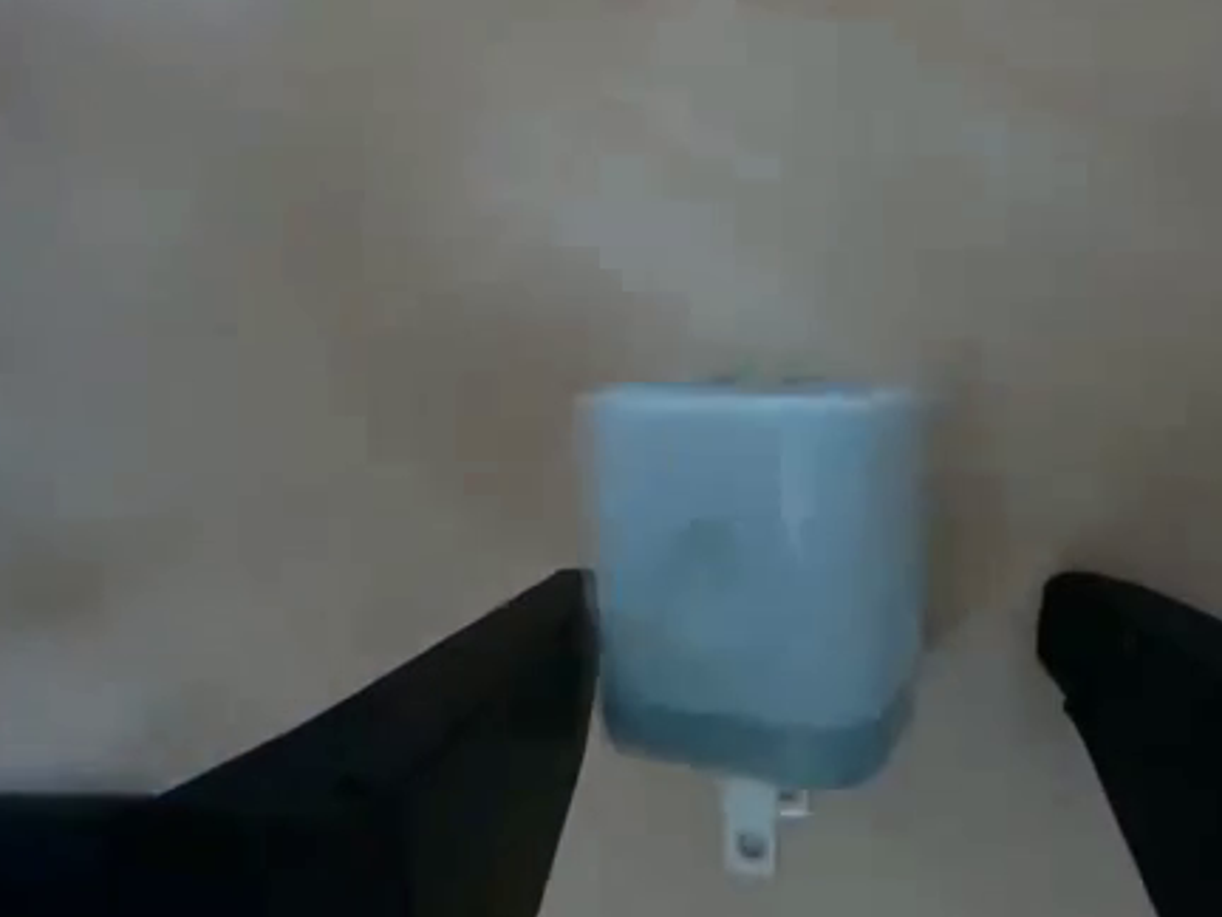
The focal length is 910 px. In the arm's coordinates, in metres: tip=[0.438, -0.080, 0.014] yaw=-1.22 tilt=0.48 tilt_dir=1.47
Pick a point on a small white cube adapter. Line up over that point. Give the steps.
Small white cube adapter: at (751, 595)
Where the gripper would land: (831, 594)
Error right in the picture ≈ -0.002 m
Error up in the picture ≈ 0.005 m
Picture right, in the arm's axes = (cos(yaw), sin(yaw)) = (cos(-1.22), sin(-1.22)) = (0.344, -0.939)
Picture up, in the arm's axes = (-sin(yaw), cos(yaw)) = (0.939, 0.344)
Move = error right × picture right + error up × picture up = -0.002 × (0.344, -0.939) + 0.005 × (0.939, 0.344) = (0.004, 0.004) m
Target = tip + move = (0.438, -0.080) + (0.004, 0.004) = (0.442, -0.076) m
Length of the move = √(0.004² + 0.004²) = 0.006 m
Already lined up (within 0.02 m)? 0.006 < 0.02, so yes
